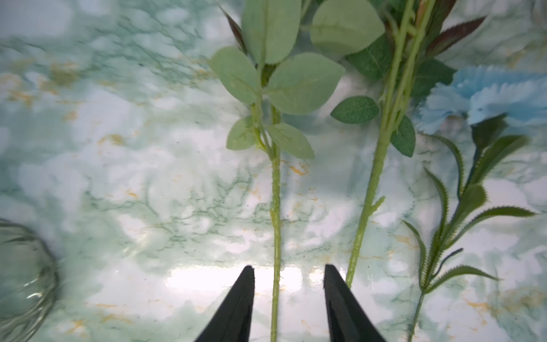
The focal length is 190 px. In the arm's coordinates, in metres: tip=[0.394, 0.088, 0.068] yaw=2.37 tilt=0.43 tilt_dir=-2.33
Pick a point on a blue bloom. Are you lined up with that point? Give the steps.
Blue bloom: at (488, 98)
Going straight down, the gripper lands at: (285, 232)
Offset right in the image ≈ 0.107 m
Offset up in the image ≈ 0.086 m
Image right, in the arm's axes = (cos(yaw), sin(yaw)) = (cos(2.37), sin(2.37)) = (-0.717, 0.697)
Image up, in the arm's axes = (-sin(yaw), cos(yaw)) = (-0.697, -0.717)
Move = offset right * image right + offset up * image up = 0.107 * (-0.717, 0.697) + 0.086 * (-0.697, -0.717) = (-0.137, 0.013) m
New position = tip + move = (0.394, 0.088) + (-0.137, 0.013) = (0.257, 0.101) m
Distance to move = sqrt((-0.137)^2 + 0.013^2) = 0.138 m
Lined up (within 0.02 m)? 0.138 >= 0.02, so no
